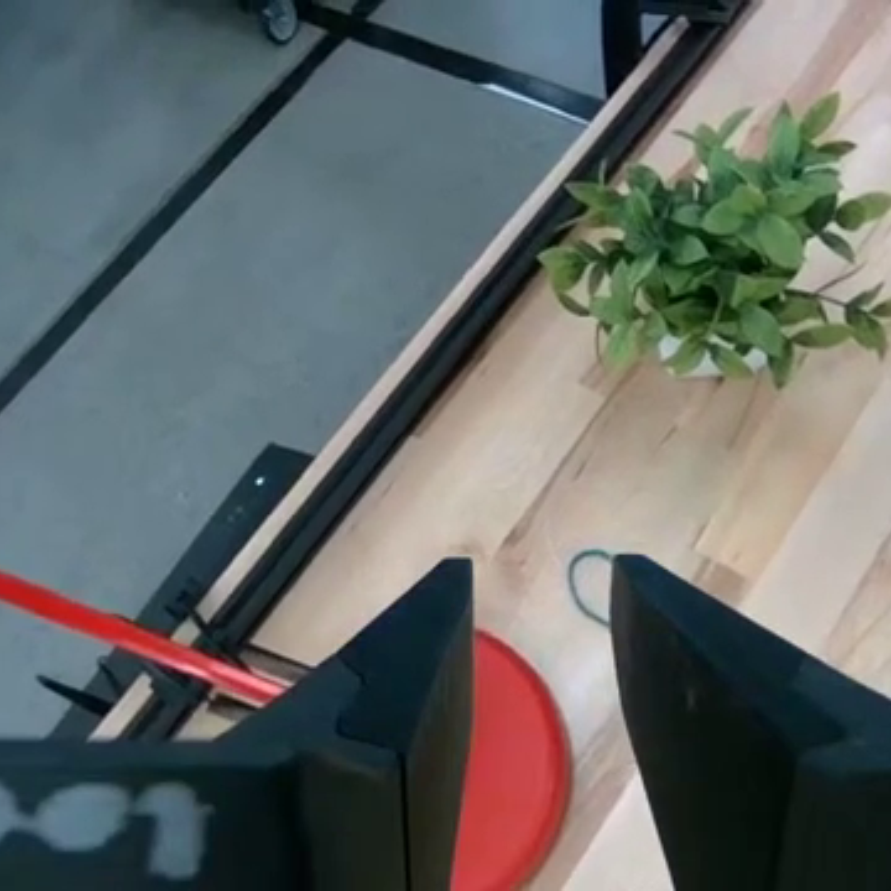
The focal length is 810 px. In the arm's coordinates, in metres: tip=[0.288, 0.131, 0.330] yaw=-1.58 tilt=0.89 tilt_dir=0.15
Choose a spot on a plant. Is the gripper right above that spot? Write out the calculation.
Plant: pixel (686, 271)
Spot straight below the gripper: (629, 827)
Gap right in the picture ≈ 0.054 m
Gap up in the picture ≈ 0.237 m
Picture right, in the arm's axes = (cos(yaw), sin(yaw)) = (cos(-1.58), sin(-1.58)) = (-0.009, -1.000)
Picture up, in the arm's axes = (-sin(yaw), cos(yaw)) = (1.000, -0.009)
Move = gap right × picture right + gap up × picture up = 0.054 × (-0.009, -1.000) + 0.237 × (1.000, -0.009) = (0.237, -0.056) m
New position = tip + move = (0.288, 0.131) + (0.237, -0.056) = (0.525, 0.075) m
Distance to move = √(0.237² + (-0.056)²) = 0.244 m
Lined up (within 0.02 m)? 0.244 ≥ 0.02, so no
